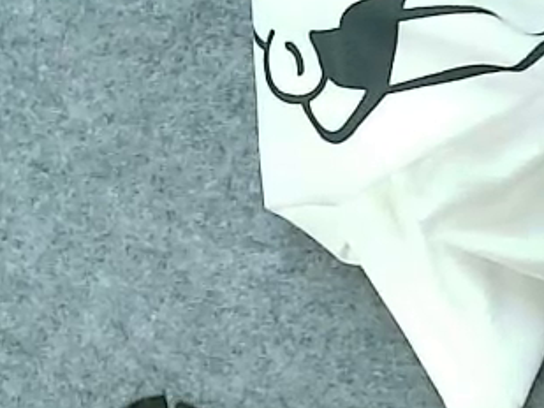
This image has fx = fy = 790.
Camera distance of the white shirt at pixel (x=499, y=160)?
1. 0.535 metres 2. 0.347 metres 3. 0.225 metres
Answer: 3. 0.225 metres
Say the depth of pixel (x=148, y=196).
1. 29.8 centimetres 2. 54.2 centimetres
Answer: 1. 29.8 centimetres
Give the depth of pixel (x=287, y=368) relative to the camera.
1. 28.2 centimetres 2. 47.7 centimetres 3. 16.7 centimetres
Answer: 1. 28.2 centimetres
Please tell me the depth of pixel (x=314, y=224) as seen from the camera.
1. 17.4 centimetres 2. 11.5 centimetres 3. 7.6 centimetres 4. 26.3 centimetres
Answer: 4. 26.3 centimetres
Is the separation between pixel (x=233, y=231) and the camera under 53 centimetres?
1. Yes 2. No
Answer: 1. Yes
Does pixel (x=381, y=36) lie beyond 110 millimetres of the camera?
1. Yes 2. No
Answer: 1. Yes
